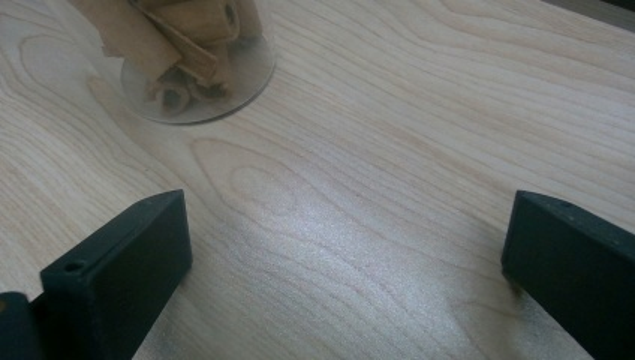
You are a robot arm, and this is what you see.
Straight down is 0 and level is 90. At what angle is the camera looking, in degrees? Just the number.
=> 27
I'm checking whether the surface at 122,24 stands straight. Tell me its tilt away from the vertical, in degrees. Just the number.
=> 24
